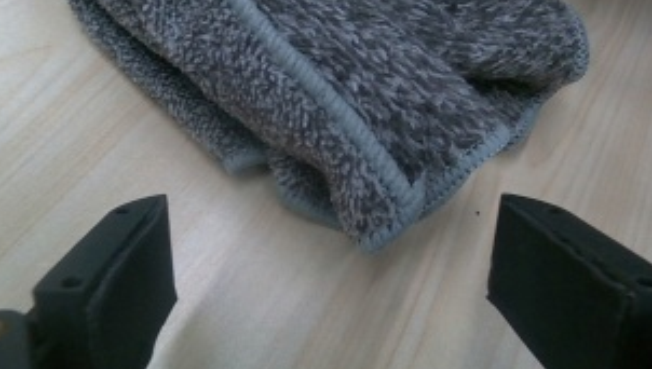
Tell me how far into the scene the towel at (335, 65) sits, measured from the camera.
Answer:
about 11.8 centimetres
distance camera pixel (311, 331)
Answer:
about 12.7 centimetres
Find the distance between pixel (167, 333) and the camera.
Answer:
about 11.9 centimetres
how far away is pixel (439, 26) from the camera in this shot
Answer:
about 15.0 centimetres
